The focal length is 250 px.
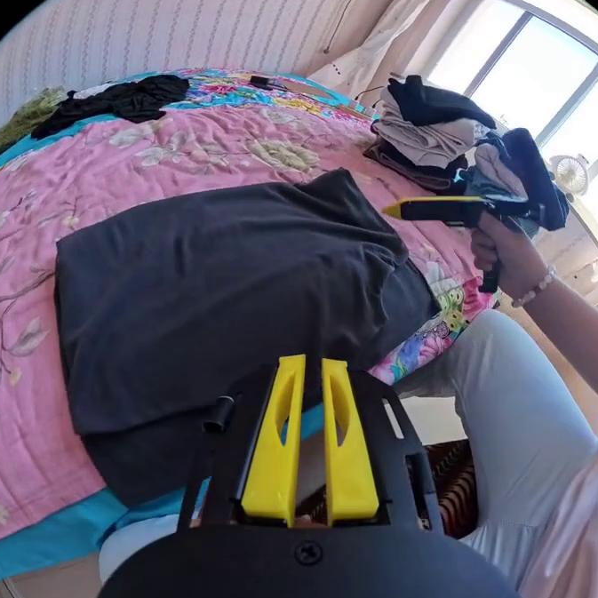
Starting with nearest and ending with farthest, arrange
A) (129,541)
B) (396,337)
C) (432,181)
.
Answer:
(129,541)
(396,337)
(432,181)

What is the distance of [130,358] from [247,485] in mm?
202

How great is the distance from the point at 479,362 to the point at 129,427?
54.7 cm

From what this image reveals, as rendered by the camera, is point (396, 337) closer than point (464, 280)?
Yes

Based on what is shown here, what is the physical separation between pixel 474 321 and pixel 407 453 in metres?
0.52

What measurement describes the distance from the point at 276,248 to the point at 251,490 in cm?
29.4

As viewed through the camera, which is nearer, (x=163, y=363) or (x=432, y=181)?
(x=163, y=363)

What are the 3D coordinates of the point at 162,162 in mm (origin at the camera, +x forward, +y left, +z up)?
(411, 258, 271)

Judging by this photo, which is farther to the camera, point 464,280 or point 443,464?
point 464,280

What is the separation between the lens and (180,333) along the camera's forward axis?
0.23m

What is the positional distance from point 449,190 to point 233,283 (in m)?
0.71

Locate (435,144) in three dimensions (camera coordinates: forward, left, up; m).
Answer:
(0.566, -0.354, 0.445)

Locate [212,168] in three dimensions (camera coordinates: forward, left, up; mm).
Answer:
(434, 161, 250)

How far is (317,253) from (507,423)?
382 mm

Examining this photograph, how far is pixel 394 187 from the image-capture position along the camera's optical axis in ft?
1.90

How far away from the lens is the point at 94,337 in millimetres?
198

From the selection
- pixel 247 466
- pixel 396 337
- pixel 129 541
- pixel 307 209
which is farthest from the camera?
pixel 307 209

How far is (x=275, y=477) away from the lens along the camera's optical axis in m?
0.06

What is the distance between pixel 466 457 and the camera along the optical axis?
0.999 feet

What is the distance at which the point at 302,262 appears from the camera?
0.32 metres

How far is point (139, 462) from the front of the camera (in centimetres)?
16.2

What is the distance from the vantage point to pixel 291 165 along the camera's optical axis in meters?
0.51

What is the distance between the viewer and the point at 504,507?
165mm
